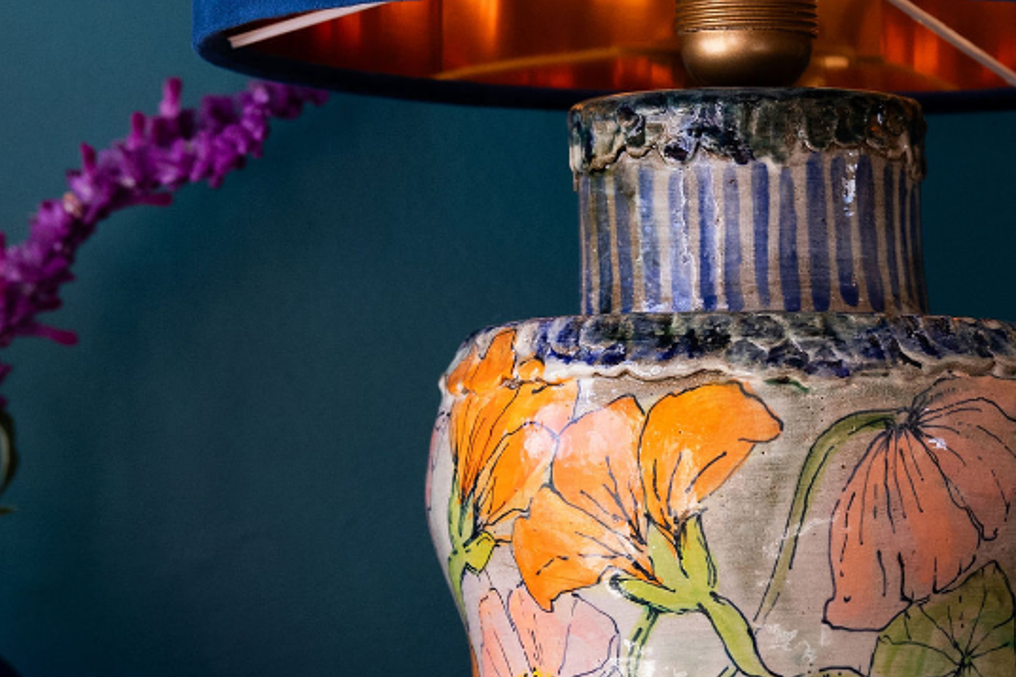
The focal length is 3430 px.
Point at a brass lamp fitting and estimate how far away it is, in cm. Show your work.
Location: (746, 34)
Opposite edges: (676, 34), (814, 34)
Apparent size = 814 - 676 = 138 px
True size ≈ 4.0 cm
Depth = focal length * true size / apparent size = 3430 * 4.0 / 138 = 99.4 cm
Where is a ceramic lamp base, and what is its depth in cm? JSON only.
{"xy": [750, 573], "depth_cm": 90.6}
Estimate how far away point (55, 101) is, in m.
1.181
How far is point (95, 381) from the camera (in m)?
1.170
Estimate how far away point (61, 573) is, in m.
1.161
